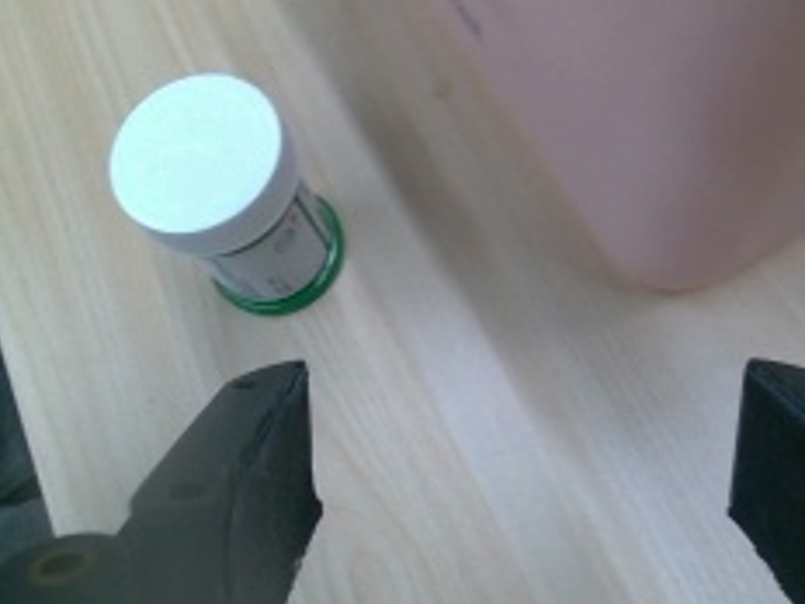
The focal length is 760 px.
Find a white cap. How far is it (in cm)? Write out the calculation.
Position in the image: (206, 175)
Edge pixels: (147, 225), (269, 103)
Span in the image = √((269 - 147)² + (225 - 103)²) = 173 px
Actual span ≈ 3.8 cm
Distance from the camera = focal length · actual span / span in the image = 760 · 3.8 / 173 = 16.7 cm
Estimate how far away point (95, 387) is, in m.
0.21
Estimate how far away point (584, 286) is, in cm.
20.3
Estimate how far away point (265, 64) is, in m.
0.24
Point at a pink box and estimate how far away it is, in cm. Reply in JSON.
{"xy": [730, 85], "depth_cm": 12.1}
